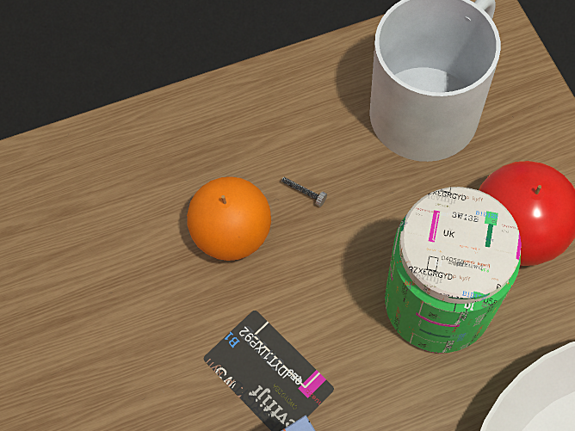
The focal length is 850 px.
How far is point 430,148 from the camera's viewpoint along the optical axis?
0.67 meters

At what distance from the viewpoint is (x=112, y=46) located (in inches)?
64.02

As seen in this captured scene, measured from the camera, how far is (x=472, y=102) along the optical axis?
2.041ft

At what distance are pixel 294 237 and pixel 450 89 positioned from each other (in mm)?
185

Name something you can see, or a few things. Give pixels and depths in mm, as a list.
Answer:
- mug [432, 61]: 713 mm
- jar [451, 268]: 520 mm
- card [268, 373]: 628 mm
- bolt [306, 191]: 678 mm

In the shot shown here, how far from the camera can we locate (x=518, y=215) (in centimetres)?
59.6

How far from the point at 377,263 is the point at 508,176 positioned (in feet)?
0.40

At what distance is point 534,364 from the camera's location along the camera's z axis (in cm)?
57.7

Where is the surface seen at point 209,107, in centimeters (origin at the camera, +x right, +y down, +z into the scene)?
(-6.6, -9.1, 72.2)

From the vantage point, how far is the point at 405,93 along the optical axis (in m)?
0.61

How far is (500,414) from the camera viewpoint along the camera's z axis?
57.2 centimetres

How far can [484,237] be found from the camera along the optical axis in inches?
20.75

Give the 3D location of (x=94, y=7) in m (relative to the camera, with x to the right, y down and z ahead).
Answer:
(-0.375, -0.405, 1.664)

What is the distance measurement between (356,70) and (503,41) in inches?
5.13

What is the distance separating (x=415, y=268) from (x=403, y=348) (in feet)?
0.42
